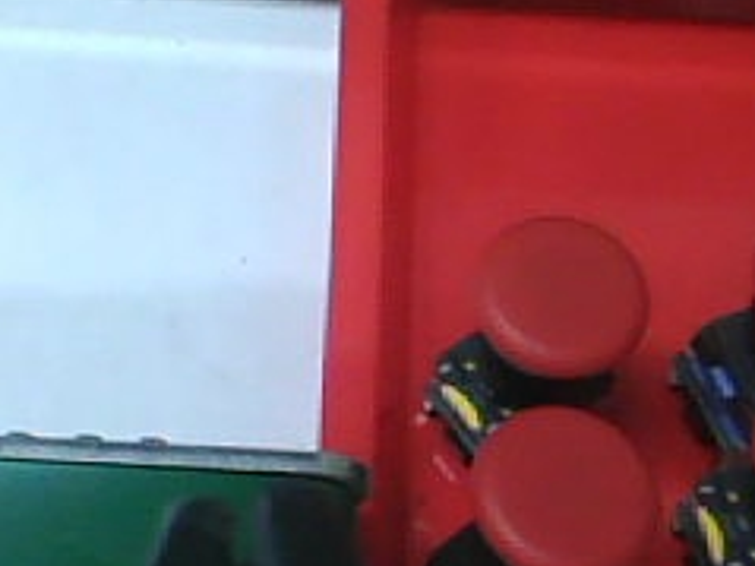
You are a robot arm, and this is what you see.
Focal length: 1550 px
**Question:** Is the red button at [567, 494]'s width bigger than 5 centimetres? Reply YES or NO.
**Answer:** NO

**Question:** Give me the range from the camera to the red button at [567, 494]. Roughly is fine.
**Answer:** 31 centimetres

